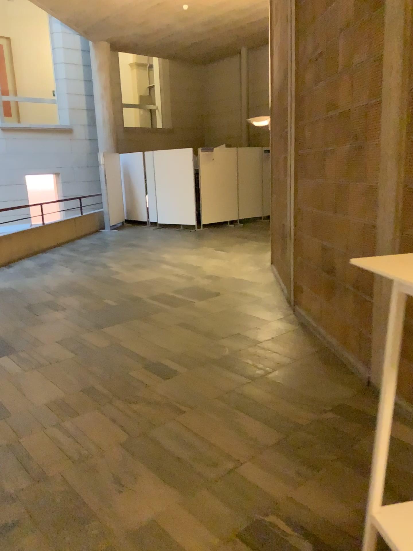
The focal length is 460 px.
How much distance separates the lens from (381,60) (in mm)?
2625

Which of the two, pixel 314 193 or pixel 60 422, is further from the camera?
pixel 314 193

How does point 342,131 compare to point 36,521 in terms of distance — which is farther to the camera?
point 342,131

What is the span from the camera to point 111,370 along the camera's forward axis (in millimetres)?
3461

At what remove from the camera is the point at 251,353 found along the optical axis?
145 inches

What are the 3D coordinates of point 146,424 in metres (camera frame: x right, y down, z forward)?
(-0.35, 0.92, 2.72)

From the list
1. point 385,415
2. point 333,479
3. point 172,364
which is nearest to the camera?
point 385,415

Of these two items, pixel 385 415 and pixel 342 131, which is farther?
pixel 342 131

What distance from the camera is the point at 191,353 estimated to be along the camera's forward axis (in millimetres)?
3730

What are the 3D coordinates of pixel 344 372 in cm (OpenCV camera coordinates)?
(99, 73, 327)

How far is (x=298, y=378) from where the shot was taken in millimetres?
3195

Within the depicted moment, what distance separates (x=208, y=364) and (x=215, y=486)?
1.38 m

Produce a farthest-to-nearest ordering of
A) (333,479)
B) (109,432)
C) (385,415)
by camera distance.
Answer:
(109,432), (333,479), (385,415)

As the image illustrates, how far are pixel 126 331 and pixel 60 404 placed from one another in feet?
4.41

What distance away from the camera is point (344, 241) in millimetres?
3424

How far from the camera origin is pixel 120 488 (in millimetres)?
2184

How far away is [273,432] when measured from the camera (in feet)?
8.42

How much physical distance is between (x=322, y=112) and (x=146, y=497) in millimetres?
3012

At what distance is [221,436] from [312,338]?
1704 mm

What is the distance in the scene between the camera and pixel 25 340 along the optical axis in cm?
417

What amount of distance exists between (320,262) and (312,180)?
2.41 feet

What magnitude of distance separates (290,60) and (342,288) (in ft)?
7.98

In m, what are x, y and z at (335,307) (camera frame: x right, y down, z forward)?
(1.03, 0.30, 3.63)
